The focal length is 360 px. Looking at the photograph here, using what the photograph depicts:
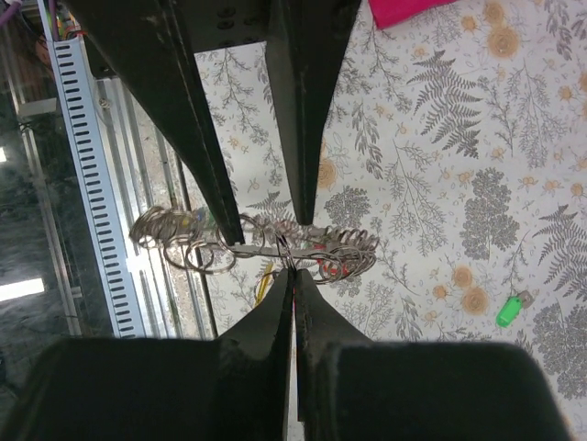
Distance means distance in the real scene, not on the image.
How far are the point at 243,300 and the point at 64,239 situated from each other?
24.8cm

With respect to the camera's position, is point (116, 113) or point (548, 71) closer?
point (116, 113)

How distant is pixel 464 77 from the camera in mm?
495

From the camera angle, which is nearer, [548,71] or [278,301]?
[278,301]

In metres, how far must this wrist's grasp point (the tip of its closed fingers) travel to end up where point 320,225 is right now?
0.34

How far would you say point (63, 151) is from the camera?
0.46 metres

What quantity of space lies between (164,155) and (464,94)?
1.372 feet

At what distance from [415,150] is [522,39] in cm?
21.8

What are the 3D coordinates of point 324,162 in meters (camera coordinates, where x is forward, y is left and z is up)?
(0.487, -0.037, 0.084)

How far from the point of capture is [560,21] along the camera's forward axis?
0.50 m

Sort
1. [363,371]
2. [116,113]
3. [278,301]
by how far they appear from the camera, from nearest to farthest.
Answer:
[363,371], [278,301], [116,113]

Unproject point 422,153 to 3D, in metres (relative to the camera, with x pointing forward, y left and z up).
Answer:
(0.497, -0.174, 0.098)

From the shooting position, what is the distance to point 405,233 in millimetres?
502

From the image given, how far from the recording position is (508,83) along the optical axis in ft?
1.64

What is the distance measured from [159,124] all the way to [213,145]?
0.054ft

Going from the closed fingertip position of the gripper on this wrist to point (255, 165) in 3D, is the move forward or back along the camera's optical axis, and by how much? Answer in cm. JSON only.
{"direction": "forward", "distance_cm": 33.2}

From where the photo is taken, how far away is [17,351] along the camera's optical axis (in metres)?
0.47

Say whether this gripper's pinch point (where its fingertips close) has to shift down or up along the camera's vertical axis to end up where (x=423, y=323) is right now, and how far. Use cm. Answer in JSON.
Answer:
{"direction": "down", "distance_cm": 12.3}

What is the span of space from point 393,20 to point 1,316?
646 mm

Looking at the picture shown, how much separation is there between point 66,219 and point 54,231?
0.92 inches

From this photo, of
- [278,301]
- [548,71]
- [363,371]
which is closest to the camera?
[363,371]

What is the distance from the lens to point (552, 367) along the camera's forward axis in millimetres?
533

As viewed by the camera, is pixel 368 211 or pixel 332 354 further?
pixel 368 211

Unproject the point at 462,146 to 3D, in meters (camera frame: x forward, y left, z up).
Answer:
(0.501, -0.233, 0.109)

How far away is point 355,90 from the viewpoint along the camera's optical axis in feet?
1.59

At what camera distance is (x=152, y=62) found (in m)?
0.09

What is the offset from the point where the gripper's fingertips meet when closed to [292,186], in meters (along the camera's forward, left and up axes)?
(-0.006, 0.001, 0.034)
